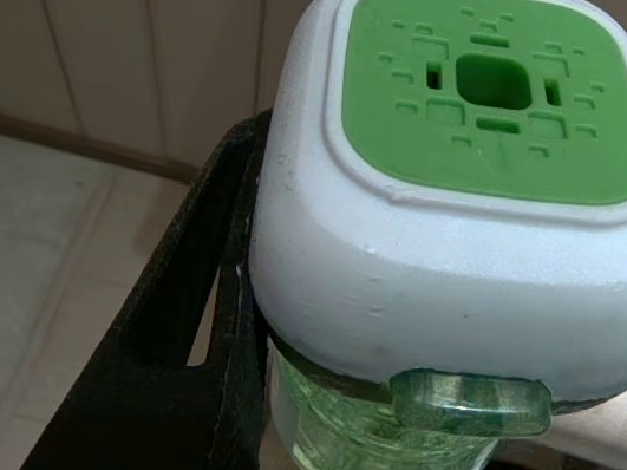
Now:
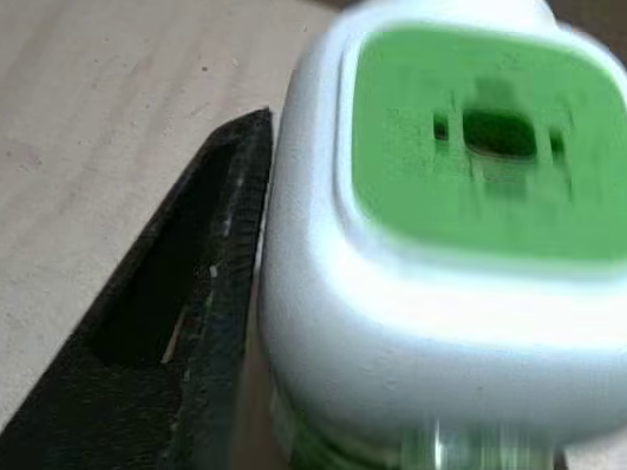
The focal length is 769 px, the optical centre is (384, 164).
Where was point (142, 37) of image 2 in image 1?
hidden
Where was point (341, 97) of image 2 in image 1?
moved
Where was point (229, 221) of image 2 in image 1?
on the gripper
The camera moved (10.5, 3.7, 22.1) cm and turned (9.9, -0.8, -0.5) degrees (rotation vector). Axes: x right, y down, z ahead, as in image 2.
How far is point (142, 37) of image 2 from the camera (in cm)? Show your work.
Match in image 1: hidden, so can't triangulate
Estimated depth ≈ 19.6 cm
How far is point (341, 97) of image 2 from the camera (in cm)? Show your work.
Match in image 1: it moved, so can't triangulate
Estimated depth ≈ 8.5 cm
